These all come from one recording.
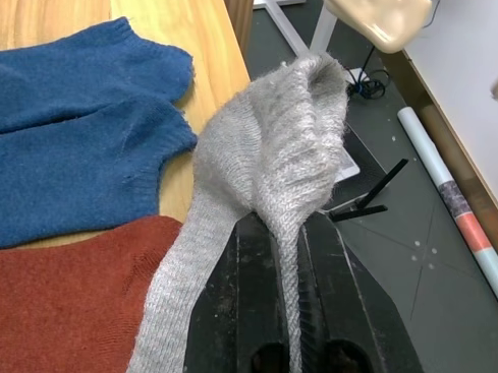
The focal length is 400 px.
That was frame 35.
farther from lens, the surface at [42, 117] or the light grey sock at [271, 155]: the surface at [42, 117]
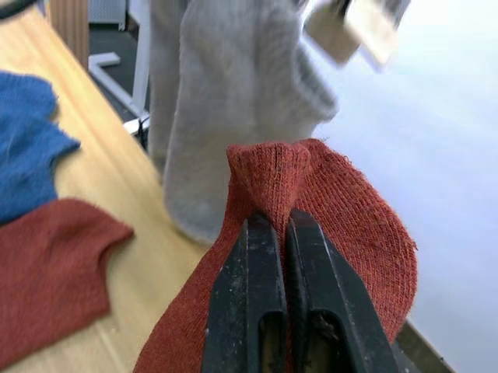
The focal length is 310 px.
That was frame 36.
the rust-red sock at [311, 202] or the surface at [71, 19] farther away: the surface at [71, 19]
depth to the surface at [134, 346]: 7.7 inches
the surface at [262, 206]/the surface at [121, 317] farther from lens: the surface at [121, 317]
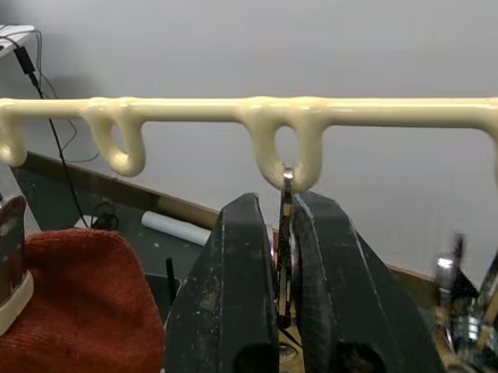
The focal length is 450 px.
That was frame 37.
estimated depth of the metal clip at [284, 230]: 3.6 inches
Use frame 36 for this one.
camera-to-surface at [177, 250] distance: 10.0 inches
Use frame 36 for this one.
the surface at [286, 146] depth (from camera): 4.0 inches
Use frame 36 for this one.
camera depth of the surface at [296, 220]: 3.5 inches
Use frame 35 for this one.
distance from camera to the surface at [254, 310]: 2.5 inches
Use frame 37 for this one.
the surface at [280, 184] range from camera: 3.7 inches
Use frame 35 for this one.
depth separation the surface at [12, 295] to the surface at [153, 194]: 1.6 inches
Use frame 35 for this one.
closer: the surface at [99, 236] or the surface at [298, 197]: the surface at [298, 197]
